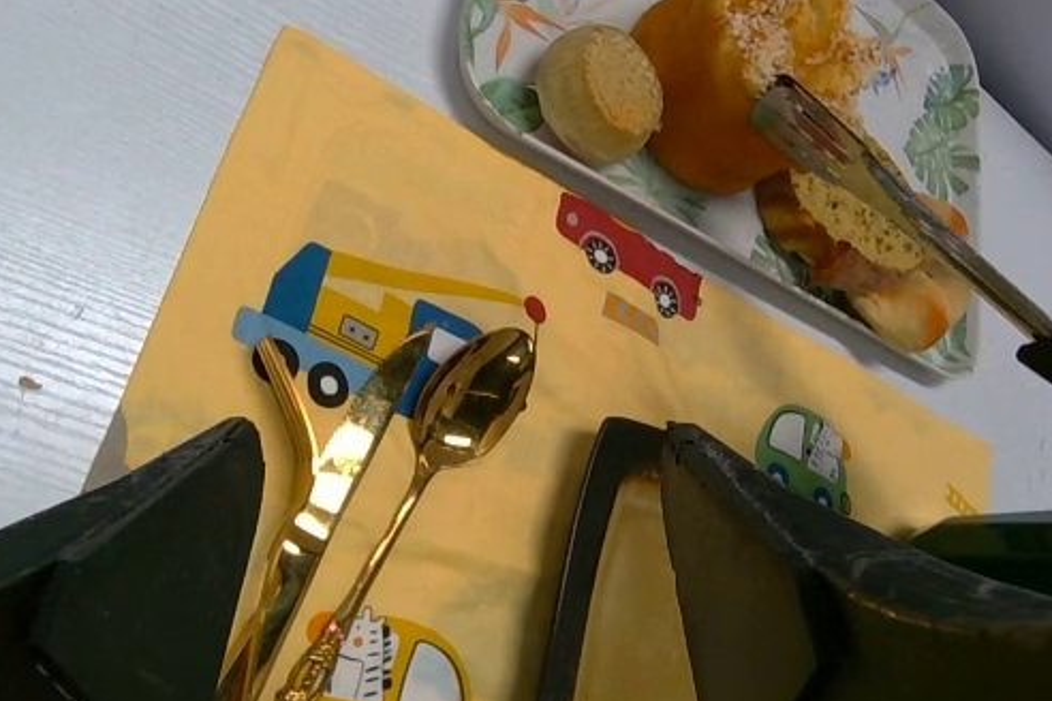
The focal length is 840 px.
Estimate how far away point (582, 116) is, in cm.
39.8
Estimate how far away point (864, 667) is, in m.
0.069
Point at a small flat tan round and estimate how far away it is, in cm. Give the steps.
Pixel: (597, 90)
Edge pixels: (570, 30), (626, 160)
Size in the image = √((626 − 570)² + (160 − 30)²) = 142 px
Actual size ≈ 6.7 cm
Distance = focal length × actual size ÷ size in the image = 840 × 6.7 ÷ 142 = 39.6 cm
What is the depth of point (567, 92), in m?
0.395
